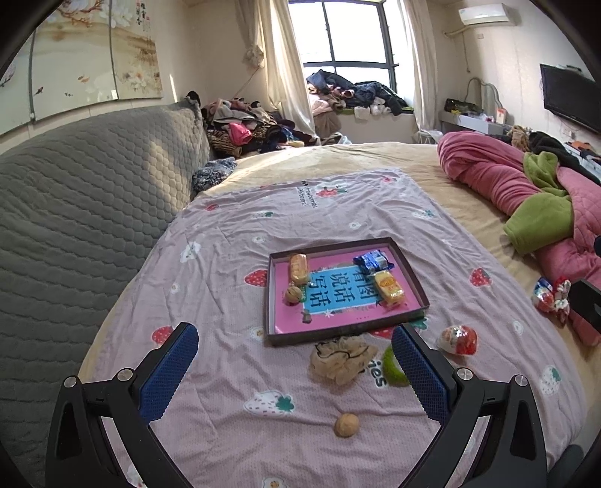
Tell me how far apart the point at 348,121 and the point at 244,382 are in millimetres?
2911

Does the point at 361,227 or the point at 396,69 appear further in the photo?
the point at 396,69

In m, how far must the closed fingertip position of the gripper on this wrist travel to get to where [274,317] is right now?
0.329

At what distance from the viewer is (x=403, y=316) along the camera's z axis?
378 millimetres

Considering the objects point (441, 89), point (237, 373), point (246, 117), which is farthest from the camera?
point (441, 89)

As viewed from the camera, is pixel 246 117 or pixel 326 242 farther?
pixel 246 117

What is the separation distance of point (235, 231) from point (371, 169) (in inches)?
28.58

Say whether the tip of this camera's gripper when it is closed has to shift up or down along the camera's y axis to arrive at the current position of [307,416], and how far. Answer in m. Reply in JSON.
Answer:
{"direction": "down", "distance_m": 0.197}

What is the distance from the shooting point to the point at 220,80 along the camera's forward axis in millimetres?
1978

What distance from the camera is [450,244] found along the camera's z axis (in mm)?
529

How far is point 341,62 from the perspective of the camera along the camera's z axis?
7.959ft

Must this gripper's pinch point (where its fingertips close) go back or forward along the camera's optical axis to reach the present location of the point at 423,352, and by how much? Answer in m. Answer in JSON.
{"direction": "back", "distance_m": 0.050}

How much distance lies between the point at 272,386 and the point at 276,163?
4.227ft

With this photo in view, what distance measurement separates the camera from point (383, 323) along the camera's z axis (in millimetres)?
384

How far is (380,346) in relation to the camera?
360mm

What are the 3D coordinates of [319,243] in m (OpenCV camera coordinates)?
(0.059, -0.035, 0.595)

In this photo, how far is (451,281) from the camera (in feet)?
1.410

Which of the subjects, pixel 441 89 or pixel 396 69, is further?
pixel 396 69

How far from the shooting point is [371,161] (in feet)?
3.809

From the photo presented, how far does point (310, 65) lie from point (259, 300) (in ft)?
11.341

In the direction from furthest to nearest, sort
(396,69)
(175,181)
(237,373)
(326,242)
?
(396,69) > (175,181) > (326,242) > (237,373)

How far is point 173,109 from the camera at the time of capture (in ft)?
4.056

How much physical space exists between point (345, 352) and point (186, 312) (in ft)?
1.177

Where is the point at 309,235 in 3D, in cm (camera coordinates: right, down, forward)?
(3.5, -5.9, 63.5)

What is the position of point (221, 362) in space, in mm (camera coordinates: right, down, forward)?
(-135, 187, 370)

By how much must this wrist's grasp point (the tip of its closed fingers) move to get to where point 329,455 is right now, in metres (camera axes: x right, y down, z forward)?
(0.044, 0.231, 0.095)

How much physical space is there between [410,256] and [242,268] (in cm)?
41.8
